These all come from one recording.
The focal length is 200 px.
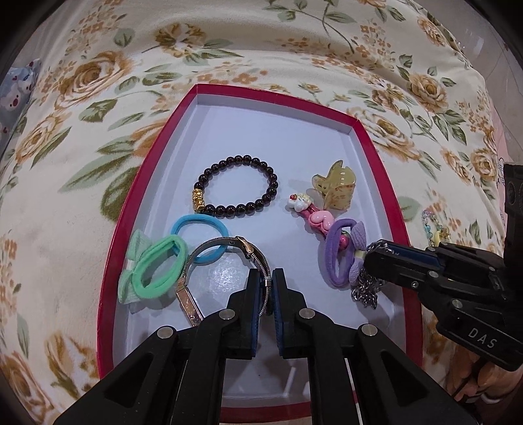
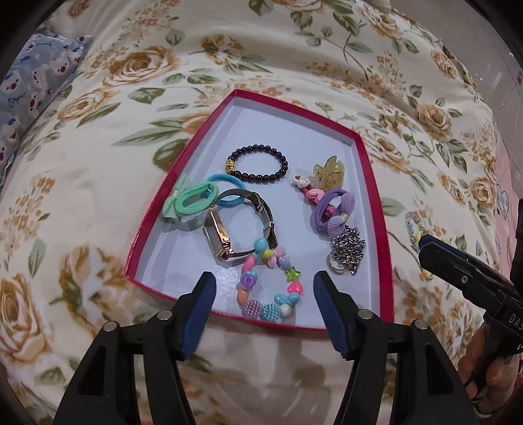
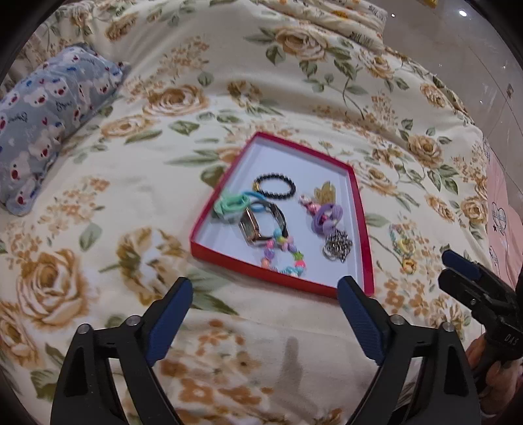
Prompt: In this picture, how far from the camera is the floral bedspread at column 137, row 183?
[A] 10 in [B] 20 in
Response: A

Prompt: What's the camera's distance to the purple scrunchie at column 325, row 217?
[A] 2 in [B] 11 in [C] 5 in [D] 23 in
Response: B

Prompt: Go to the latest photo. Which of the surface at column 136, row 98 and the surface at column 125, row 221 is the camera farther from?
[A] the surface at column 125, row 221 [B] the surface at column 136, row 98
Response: B

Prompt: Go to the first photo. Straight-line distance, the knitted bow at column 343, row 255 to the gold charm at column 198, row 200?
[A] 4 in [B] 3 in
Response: A

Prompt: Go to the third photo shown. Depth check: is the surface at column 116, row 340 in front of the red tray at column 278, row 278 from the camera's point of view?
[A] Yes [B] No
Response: A

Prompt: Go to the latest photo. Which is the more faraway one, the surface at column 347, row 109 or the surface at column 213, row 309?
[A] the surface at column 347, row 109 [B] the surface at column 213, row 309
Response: A

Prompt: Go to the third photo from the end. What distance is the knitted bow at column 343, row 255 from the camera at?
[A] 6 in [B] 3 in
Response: A

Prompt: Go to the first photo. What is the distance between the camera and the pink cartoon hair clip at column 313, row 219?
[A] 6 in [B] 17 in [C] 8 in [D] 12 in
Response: A

